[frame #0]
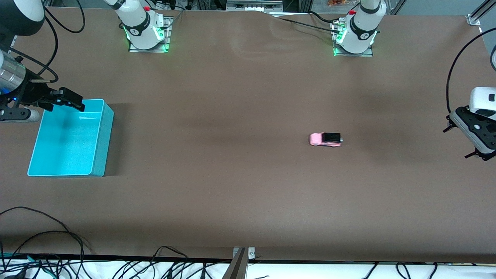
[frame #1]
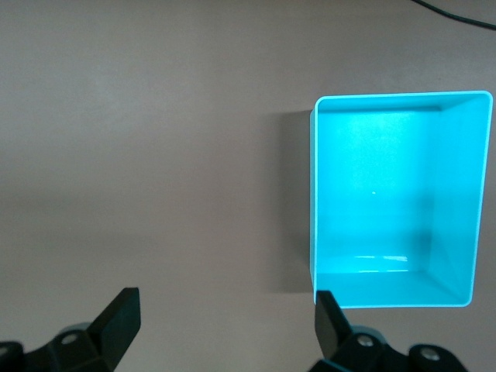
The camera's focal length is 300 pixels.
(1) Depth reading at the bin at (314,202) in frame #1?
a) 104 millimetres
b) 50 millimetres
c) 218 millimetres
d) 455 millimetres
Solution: d
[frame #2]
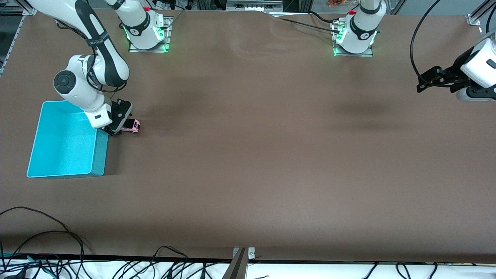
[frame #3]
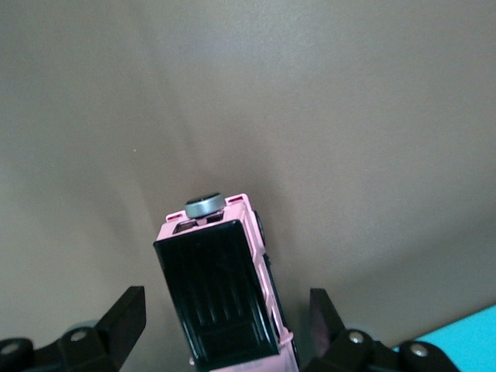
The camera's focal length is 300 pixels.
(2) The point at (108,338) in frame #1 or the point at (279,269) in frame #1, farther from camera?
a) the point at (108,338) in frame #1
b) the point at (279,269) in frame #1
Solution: b
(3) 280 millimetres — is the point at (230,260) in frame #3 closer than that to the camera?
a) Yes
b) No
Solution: a
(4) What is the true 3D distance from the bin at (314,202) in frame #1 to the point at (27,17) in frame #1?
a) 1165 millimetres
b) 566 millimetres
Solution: b
